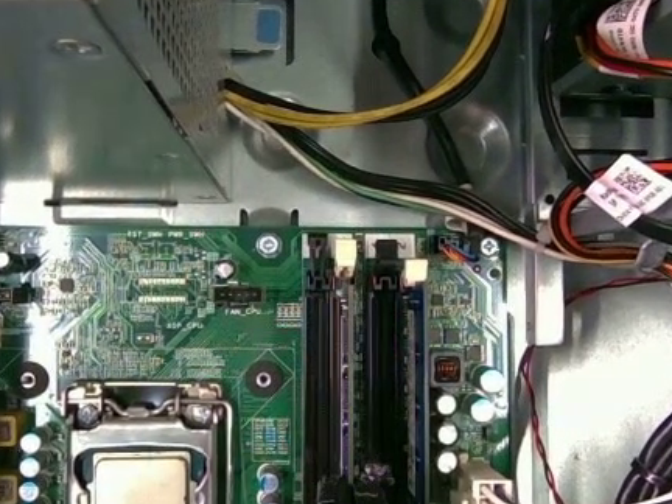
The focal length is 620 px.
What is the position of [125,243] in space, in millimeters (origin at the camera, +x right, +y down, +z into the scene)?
(-68, -3, 198)

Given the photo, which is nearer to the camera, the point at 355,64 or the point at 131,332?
the point at 131,332

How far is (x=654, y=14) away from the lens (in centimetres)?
15.4

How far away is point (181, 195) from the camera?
0.191 meters

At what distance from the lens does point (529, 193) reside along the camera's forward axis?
216 millimetres

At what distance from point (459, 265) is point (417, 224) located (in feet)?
0.064

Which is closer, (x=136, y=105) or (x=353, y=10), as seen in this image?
(x=136, y=105)

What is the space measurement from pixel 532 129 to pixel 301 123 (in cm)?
8.7

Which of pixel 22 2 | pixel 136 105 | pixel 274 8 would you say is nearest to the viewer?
pixel 22 2

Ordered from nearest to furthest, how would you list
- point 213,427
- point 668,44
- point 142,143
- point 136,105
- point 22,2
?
point 22,2 < point 136,105 < point 142,143 < point 668,44 < point 213,427

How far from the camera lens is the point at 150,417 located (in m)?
0.191

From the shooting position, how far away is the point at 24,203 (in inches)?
7.87

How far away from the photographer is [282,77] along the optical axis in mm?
216

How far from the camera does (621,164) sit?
0.430 feet

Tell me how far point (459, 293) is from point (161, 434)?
0.348 feet

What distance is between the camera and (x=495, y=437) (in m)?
0.197

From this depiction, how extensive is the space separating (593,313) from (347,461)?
0.104 metres

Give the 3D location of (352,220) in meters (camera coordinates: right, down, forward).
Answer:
(0.005, -0.011, 0.211)

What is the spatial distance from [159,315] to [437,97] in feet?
0.357

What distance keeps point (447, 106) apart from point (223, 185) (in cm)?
6.8

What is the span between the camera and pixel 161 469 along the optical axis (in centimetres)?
18.8

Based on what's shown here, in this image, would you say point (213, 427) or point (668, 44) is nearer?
point (668, 44)

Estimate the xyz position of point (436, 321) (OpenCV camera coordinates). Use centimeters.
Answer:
(3.3, 2.3, 20.3)
